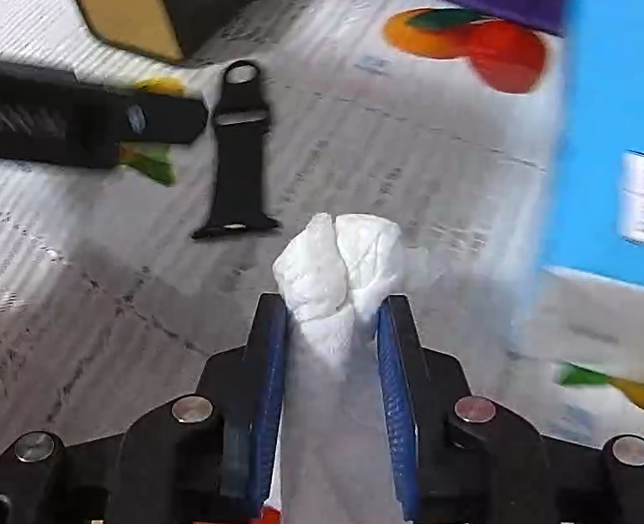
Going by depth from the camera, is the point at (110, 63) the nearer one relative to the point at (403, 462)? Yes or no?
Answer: no
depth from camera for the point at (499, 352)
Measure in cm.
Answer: 15.5
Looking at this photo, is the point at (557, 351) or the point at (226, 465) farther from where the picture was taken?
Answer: point at (557, 351)
